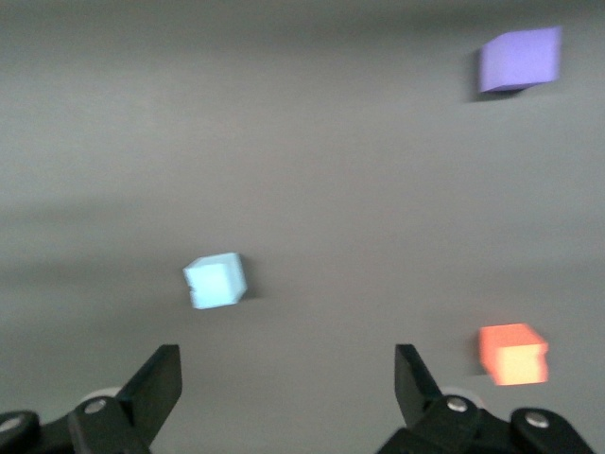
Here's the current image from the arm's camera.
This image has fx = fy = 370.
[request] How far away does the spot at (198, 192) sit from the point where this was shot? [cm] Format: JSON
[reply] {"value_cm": 55.5}
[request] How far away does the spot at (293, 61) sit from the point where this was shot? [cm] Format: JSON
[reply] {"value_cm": 50.4}
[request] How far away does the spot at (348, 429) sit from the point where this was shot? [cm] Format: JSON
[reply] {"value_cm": 63.1}
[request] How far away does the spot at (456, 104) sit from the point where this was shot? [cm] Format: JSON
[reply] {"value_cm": 50.4}
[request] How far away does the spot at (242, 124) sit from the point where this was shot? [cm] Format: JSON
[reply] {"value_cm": 52.8}
